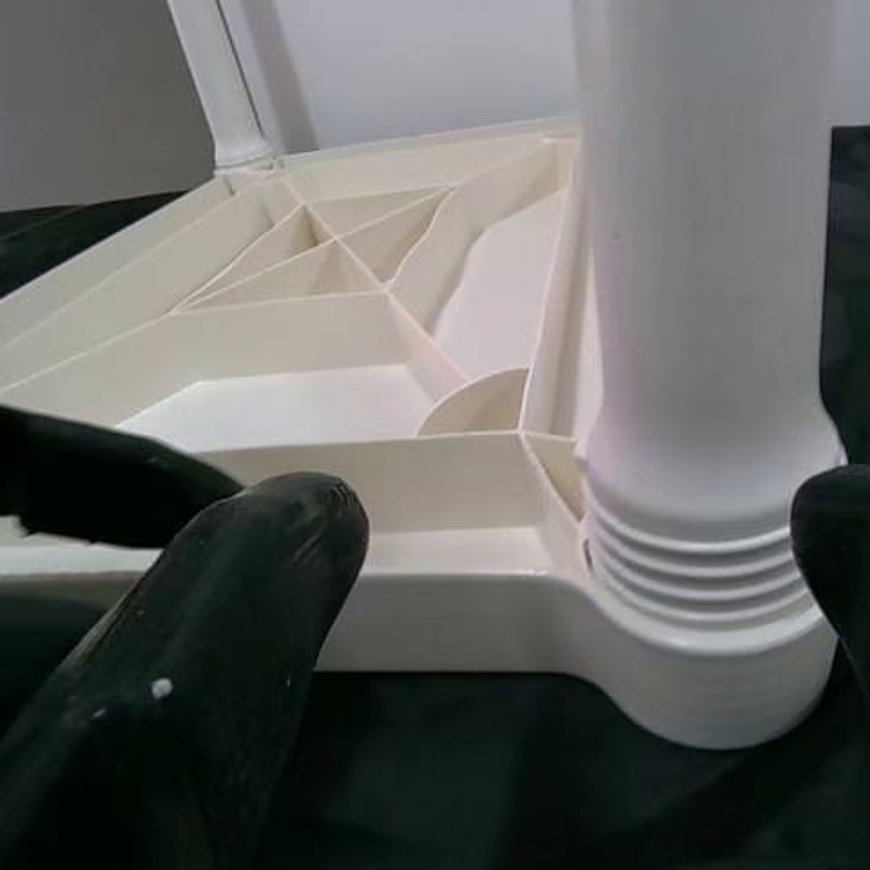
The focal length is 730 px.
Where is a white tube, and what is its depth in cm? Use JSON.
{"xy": [705, 91], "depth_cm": 9.5}
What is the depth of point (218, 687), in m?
0.06
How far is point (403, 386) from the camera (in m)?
0.27
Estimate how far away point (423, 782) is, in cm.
14.8
